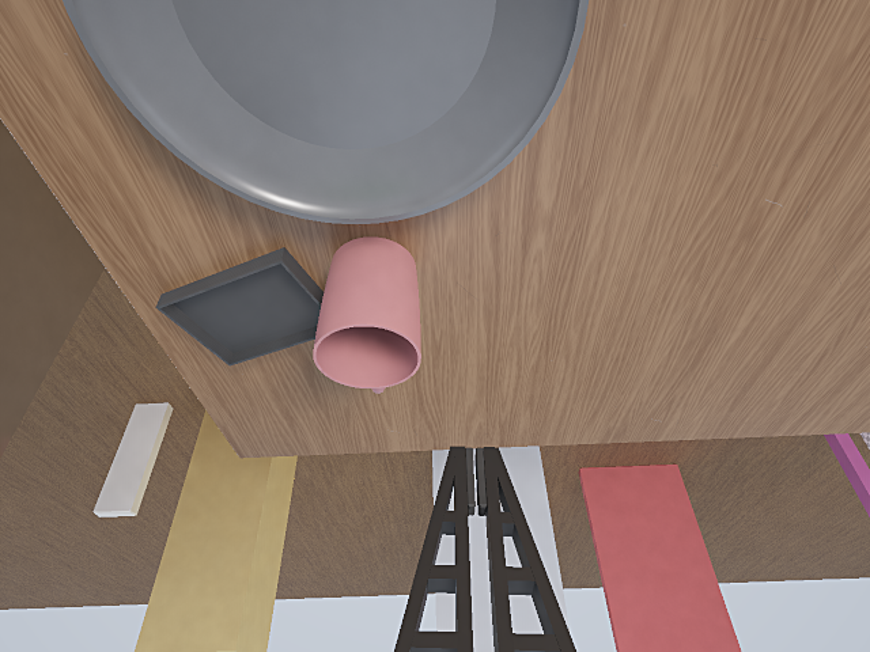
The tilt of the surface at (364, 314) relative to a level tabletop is 90 deg.
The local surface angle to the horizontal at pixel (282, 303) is 0 deg.
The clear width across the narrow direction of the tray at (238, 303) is 80 mm.
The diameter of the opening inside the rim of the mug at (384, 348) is 66 mm.
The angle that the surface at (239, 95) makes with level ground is 1 deg.
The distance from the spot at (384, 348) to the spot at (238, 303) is 128 mm.
